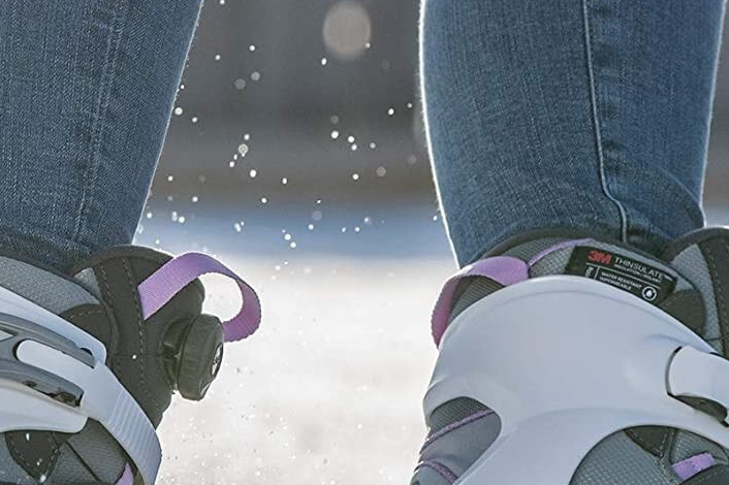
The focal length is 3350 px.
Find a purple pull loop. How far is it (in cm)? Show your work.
Pixel: (190, 273)
Endpoints: (150, 273), (260, 311)
Size in pixels = √((260 - 150)² + (311 - 273)²) = 116 px
Real size ≈ 4.7 cm
Distance from the camera = focal length × real size / size in pixels = 3350 × 4.7 / 116 = 135.7 cm
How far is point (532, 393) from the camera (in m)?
1.394
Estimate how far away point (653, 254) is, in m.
1.441
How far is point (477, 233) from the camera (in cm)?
146.8
